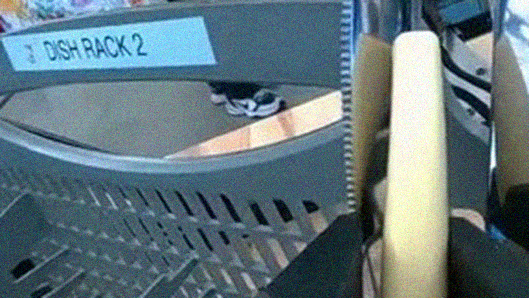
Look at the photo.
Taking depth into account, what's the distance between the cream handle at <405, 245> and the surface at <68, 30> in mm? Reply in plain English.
I'd say 137 millimetres.
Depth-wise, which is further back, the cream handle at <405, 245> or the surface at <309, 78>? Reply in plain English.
The surface at <309, 78> is farther.
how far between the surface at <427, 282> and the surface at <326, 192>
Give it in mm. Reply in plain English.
I'd say 90 millimetres.
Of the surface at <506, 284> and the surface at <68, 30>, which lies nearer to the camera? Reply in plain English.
That would be the surface at <506, 284>.
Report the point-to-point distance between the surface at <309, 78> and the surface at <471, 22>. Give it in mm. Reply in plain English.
That's roughly 2242 millimetres.
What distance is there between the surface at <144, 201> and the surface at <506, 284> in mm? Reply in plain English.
My estimate is 167 millimetres.
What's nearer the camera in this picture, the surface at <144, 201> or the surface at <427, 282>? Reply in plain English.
The nearer one is the surface at <427, 282>.
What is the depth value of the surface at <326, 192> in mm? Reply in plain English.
Roughly 172 millimetres from the viewpoint.
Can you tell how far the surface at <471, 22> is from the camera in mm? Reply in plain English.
Close to 2191 millimetres.
